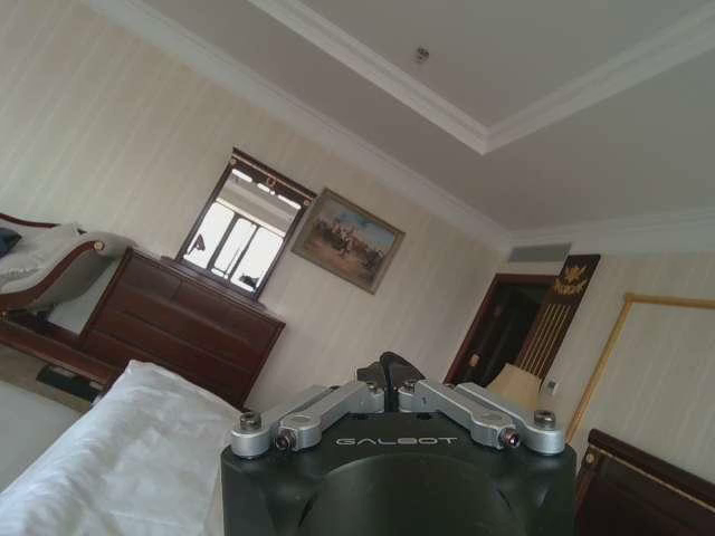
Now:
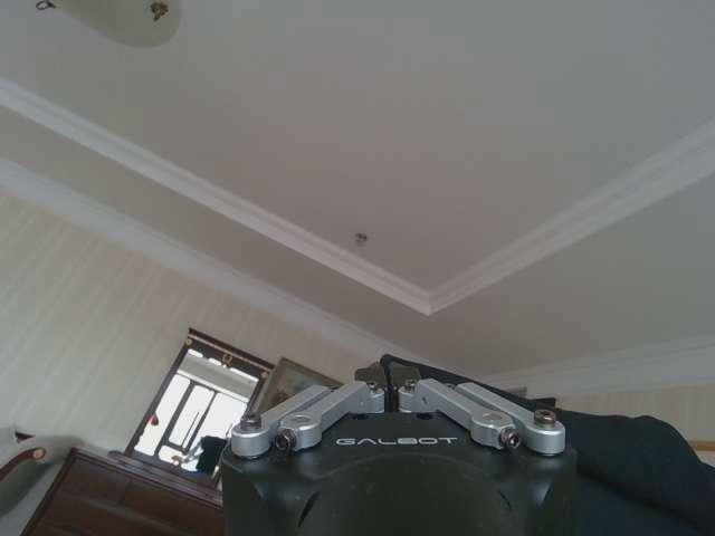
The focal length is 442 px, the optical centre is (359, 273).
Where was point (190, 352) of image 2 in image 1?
[234, 172]
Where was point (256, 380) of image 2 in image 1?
[298, 207]
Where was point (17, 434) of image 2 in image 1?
[79, 231]
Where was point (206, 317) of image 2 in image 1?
[250, 138]
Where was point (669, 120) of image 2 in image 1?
out of view
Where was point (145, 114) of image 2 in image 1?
out of view
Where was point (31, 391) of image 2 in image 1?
[88, 193]
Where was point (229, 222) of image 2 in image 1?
[277, 26]
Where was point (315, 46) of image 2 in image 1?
out of view
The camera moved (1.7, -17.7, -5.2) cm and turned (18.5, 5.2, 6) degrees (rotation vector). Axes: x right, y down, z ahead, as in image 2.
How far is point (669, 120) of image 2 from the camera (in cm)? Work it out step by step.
Match in image 1: out of view, so can't triangulate
Estimated depth ≈ 142.6 cm
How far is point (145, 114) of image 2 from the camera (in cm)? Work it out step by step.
Match in image 1: out of view, so can't triangulate
Estimated depth ≈ 244.6 cm
